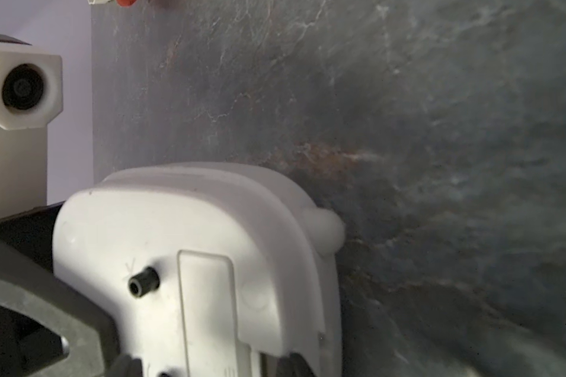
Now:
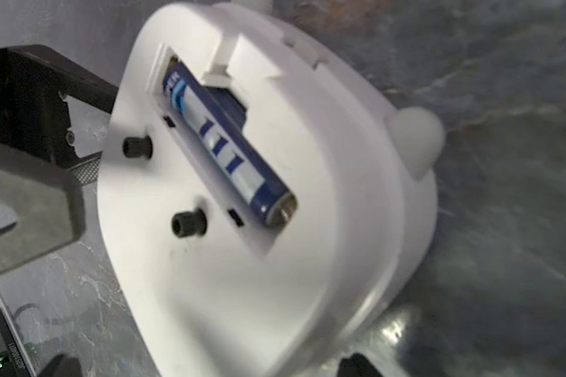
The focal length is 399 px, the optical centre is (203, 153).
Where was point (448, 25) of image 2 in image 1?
[391, 196]
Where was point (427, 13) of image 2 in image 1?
[377, 182]
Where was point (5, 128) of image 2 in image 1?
hidden
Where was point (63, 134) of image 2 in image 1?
hidden
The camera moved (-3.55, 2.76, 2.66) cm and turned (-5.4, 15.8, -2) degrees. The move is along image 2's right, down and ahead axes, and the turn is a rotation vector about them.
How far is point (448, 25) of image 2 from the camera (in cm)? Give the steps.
In image 1: (391, 196)
Lens distortion: small, but non-square pixels can throw off triangulation
Depth by eye ≈ 8.8 cm
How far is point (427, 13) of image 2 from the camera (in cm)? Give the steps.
In image 1: (377, 182)
Lens distortion: small, but non-square pixels can throw off triangulation
Depth by eye ≈ 9.1 cm
